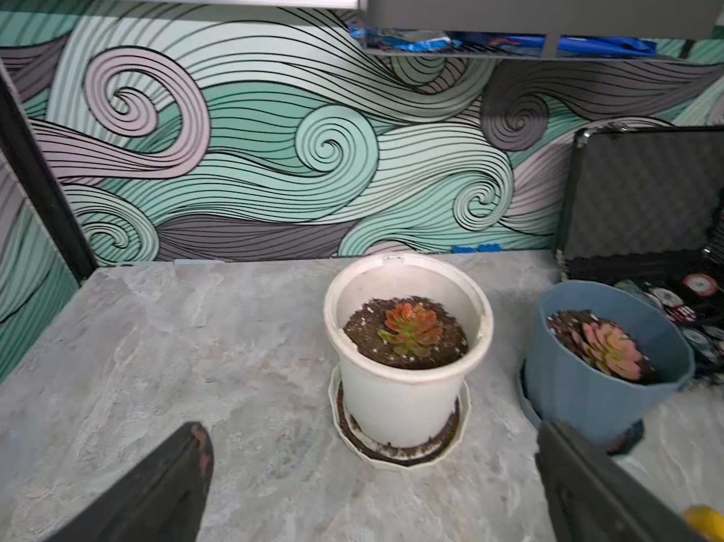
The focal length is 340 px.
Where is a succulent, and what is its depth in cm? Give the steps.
Pixel: (412, 322)
Opposite edges: (386, 316), (436, 344)
Span in the image = √((436 − 386)² + (344 − 316)²) = 57 px
True span ≈ 5.9 cm
Depth = focal length × true span / span in the image = 340 × 5.9 / 57 = 35.2 cm
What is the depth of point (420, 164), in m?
0.604
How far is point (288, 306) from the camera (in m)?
0.532
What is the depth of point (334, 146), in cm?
56.8
